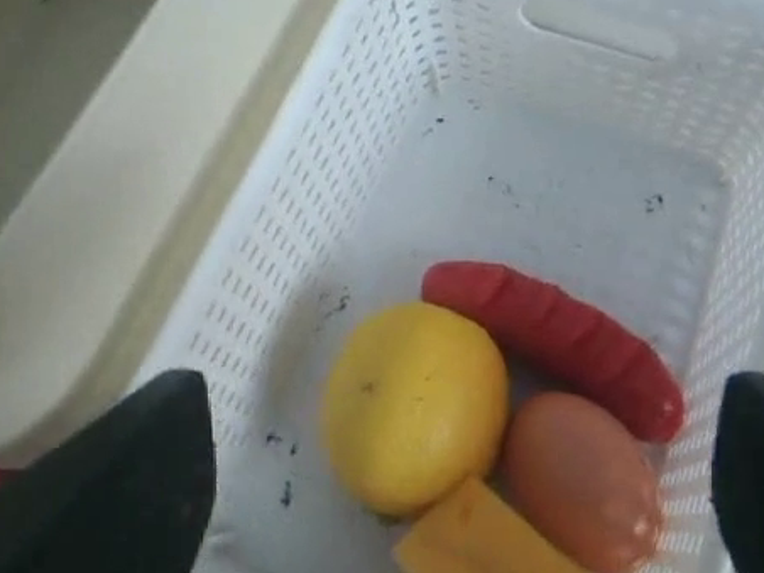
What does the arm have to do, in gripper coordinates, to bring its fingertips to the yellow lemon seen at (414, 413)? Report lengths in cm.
1.3 to the left, 6.4 down, 9.6 forward
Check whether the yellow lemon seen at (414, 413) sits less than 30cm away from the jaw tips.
yep
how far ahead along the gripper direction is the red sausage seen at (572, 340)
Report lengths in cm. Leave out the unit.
13.1
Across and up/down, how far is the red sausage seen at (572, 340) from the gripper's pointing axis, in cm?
3.5 to the right, 6.2 down
